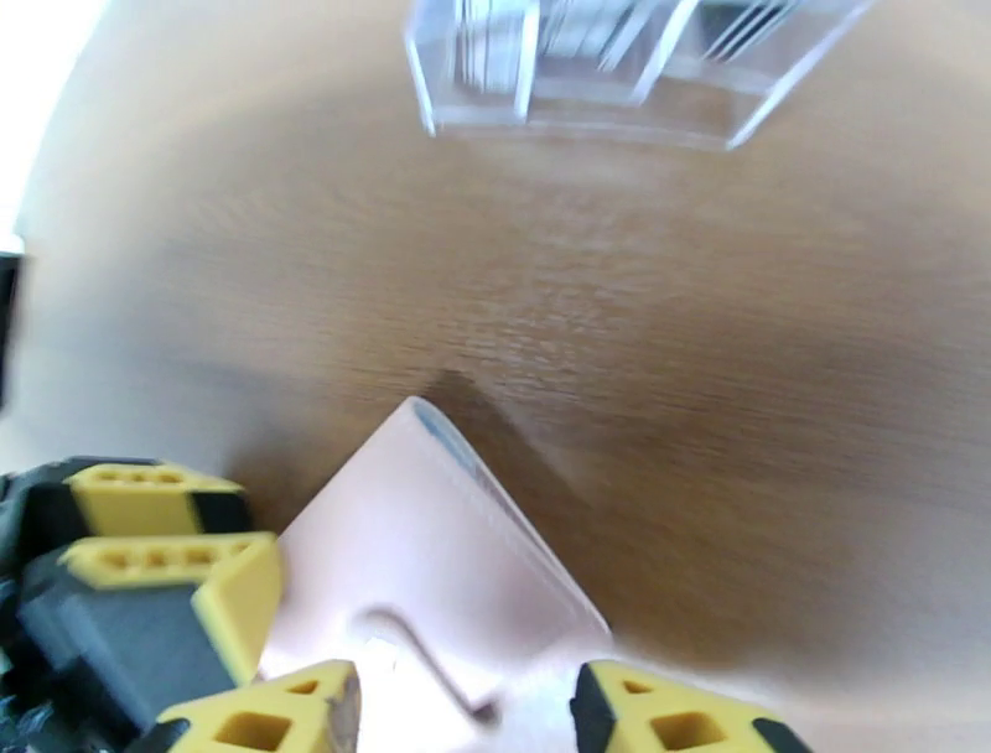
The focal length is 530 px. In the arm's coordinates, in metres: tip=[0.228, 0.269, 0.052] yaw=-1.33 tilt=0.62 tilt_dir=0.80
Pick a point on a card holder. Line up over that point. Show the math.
Card holder: pixel (421, 556)
Where the gripper would land: (550, 608)
Offset right in the image ≈ -0.034 m
Offset up in the image ≈ 0.012 m
Image right, in the arm's axes = (cos(yaw), sin(yaw)) = (cos(-1.33), sin(-1.33)) = (0.238, -0.971)
Image up, in the arm's axes = (-sin(yaw), cos(yaw)) = (0.971, 0.238)
Move = offset right × image right + offset up × image up = -0.034 × (0.238, -0.971) + 0.012 × (0.971, 0.238) = (0.004, 0.036) m
Goal = tip + move = (0.228, 0.269) + (0.004, 0.036) = (0.232, 0.305) m
Length of the move = √(0.004² + 0.036²) = 0.036 m
Lined up before the move (within 0.02 m)? 0.036 ≥ 0.02, so no
